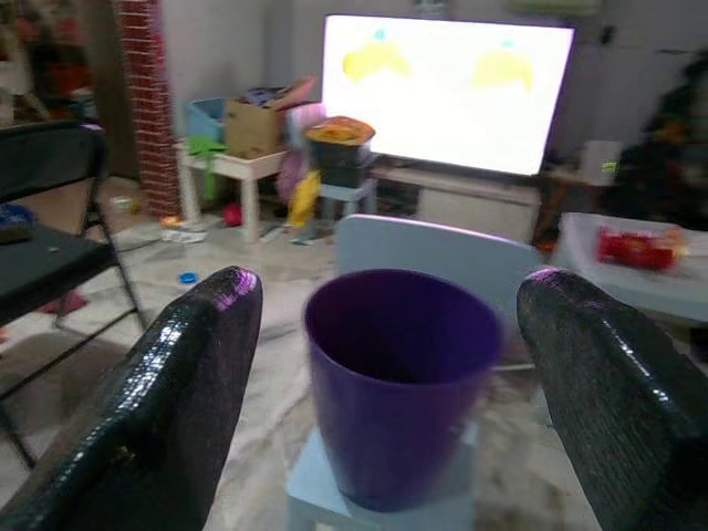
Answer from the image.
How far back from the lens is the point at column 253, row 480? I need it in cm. 97.1 centimeters
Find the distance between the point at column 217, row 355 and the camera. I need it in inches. 2.9 inches
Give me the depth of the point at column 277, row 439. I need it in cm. 106.7 centimeters
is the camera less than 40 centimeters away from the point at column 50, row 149 no
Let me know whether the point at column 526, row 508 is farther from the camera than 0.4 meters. yes
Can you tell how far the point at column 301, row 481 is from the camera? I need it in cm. 70.3 centimeters
